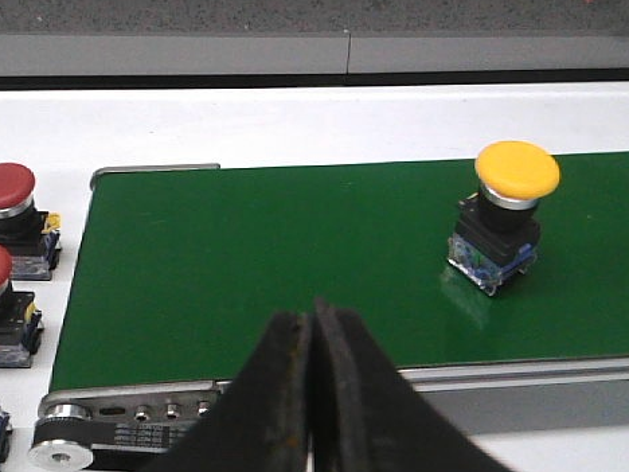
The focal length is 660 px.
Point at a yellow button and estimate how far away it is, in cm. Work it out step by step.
Location: (518, 168)
Endpoints: (476, 170), (558, 170)
Span in the image = 558 - 476 = 82 px
Actual span: about 3.7 cm
Distance = focal length * actual span / span in the image = 660 * 3.7 / 82 = 29.8 cm
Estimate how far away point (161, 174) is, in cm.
40.9
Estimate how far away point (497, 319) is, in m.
0.337
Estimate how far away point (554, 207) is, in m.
0.396
